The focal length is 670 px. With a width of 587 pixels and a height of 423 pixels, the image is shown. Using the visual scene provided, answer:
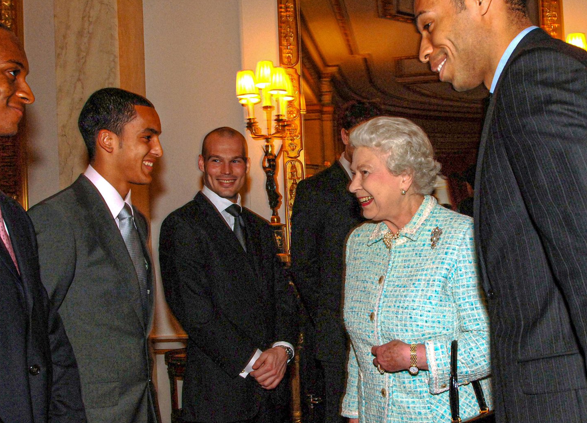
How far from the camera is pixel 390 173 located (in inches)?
93.9

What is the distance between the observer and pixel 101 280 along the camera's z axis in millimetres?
2395

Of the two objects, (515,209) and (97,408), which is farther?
(97,408)

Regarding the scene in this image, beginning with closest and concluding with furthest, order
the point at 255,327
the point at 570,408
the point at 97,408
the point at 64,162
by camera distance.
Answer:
the point at 570,408 → the point at 97,408 → the point at 255,327 → the point at 64,162

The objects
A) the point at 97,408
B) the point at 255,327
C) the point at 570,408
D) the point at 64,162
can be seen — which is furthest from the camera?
the point at 64,162

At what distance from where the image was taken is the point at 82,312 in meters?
2.35

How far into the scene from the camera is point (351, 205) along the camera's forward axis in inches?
146

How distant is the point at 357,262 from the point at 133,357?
0.90 m

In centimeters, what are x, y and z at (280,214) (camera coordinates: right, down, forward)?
(-10, 2, 510)

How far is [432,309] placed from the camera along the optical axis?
2.17 meters

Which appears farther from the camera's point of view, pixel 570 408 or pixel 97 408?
pixel 97 408

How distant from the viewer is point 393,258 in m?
2.32

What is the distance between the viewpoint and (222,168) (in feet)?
11.3

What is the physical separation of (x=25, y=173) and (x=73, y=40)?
1.04 metres

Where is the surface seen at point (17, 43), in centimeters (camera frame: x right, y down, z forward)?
(-84, -51, 205)

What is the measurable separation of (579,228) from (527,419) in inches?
16.9

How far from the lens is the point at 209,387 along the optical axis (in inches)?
120

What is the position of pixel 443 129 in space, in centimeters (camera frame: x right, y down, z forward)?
(110, -60, 496)

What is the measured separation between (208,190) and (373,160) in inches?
48.7

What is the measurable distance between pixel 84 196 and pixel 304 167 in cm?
267

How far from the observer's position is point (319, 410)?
4222mm

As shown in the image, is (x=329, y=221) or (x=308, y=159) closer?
(x=329, y=221)

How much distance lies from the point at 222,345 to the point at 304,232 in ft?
2.99
